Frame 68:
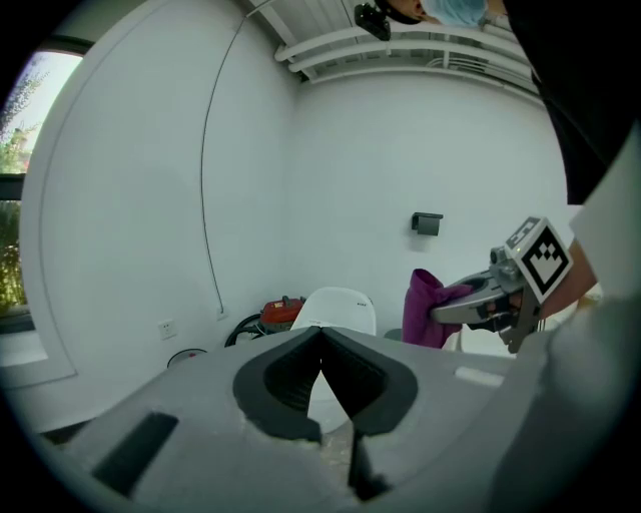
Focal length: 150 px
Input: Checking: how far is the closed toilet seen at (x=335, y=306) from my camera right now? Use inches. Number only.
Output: 30.5
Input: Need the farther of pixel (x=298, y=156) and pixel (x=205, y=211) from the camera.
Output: pixel (x=298, y=156)
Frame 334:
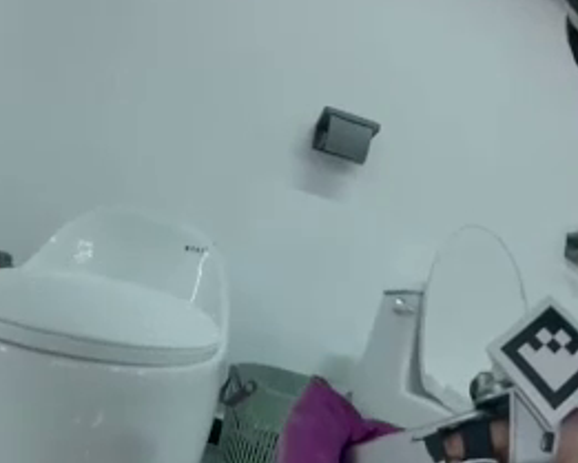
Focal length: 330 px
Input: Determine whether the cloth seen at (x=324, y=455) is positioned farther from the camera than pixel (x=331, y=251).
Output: nope
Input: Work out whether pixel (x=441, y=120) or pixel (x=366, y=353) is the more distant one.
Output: pixel (x=441, y=120)
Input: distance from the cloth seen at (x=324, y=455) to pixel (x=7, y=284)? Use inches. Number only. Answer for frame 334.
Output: 12.7
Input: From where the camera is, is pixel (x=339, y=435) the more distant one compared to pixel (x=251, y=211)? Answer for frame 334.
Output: nope
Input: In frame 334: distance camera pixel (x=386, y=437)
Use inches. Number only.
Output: 8.5
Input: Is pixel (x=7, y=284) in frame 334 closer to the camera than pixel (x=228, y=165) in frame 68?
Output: yep
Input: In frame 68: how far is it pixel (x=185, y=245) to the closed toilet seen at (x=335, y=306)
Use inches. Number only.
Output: 31.8
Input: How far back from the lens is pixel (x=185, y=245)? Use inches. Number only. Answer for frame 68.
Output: 22.8
